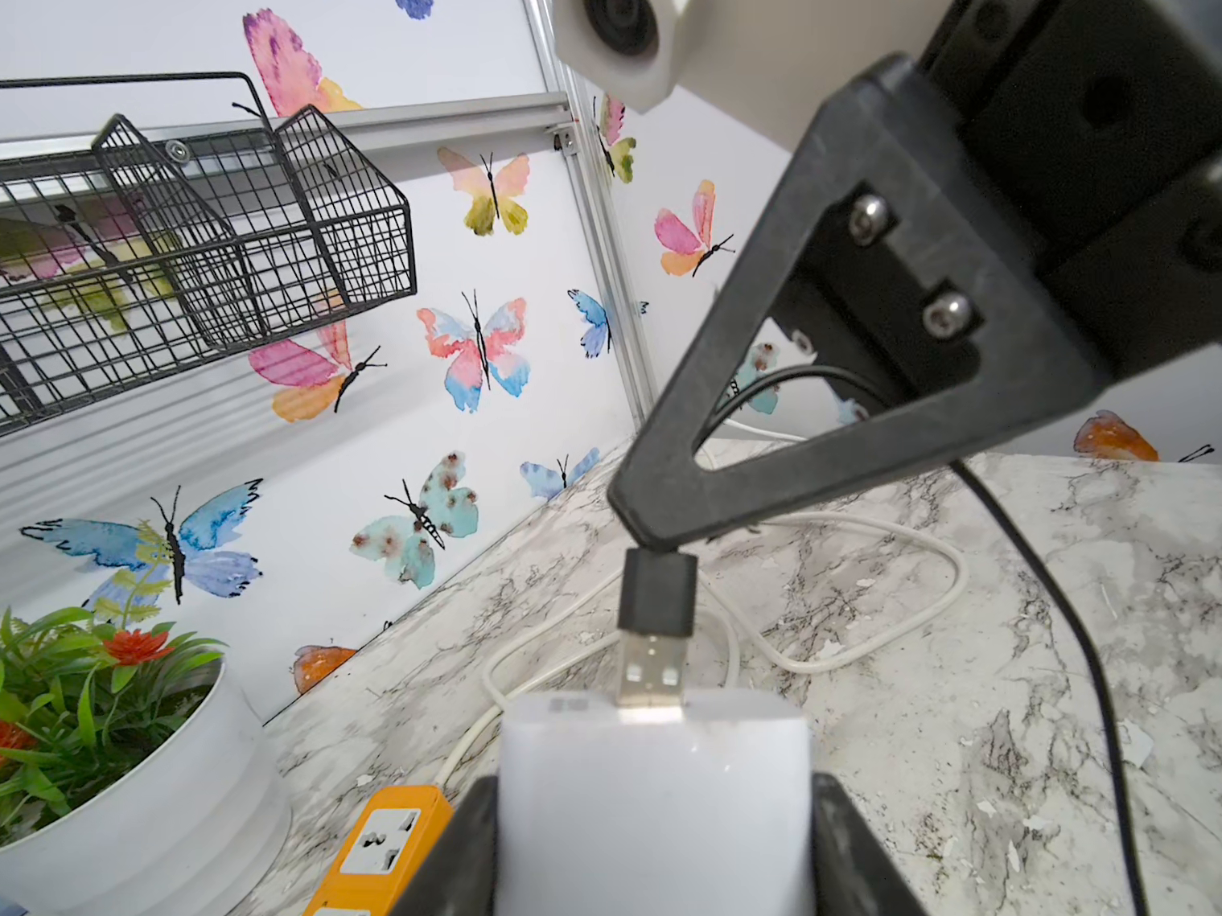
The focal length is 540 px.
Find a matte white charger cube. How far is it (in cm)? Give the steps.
Location: (652, 806)
Edges: (498, 826), (810, 826)
Apparent size = 810 - 498 = 312 px
Actual size: about 4.4 cm
Depth = focal length * actual size / apparent size = 540 * 4.4 / 312 = 7.6 cm
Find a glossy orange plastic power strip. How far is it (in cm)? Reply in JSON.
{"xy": [351, 893], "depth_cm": 27.1}
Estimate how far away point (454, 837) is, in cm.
7.7
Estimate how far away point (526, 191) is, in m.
0.660
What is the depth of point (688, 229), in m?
0.660
